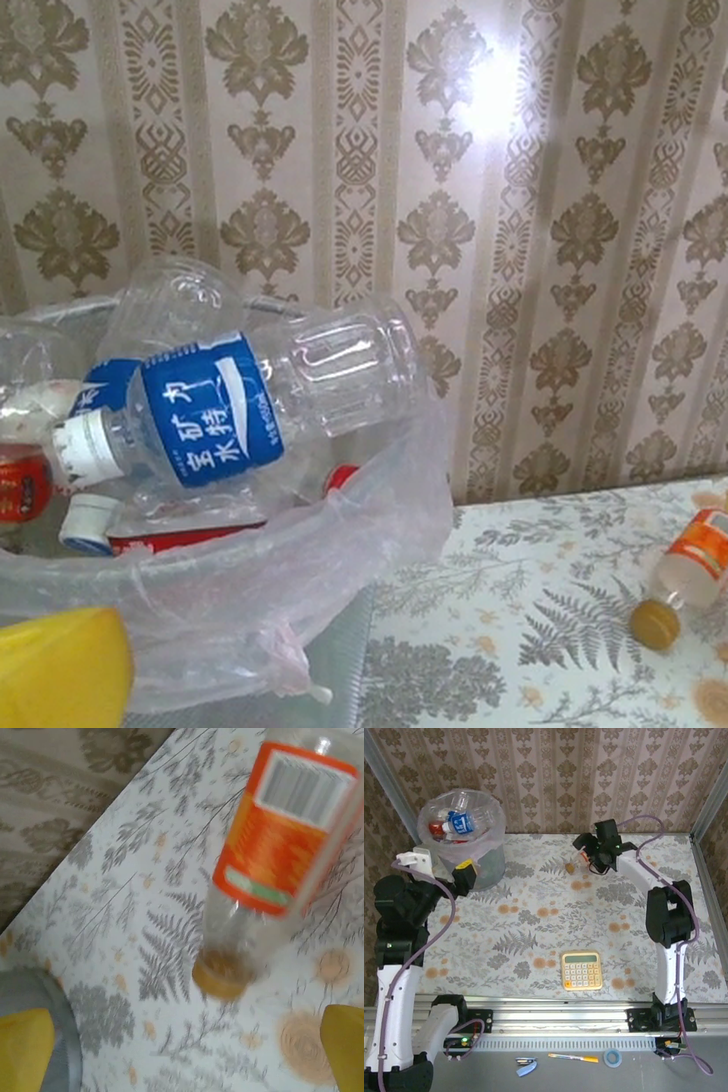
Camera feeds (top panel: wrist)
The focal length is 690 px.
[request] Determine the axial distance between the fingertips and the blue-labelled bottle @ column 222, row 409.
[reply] The blue-labelled bottle @ column 222, row 409 is 18.5 cm ahead.
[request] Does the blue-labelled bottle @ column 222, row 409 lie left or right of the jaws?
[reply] From what I can see, left.
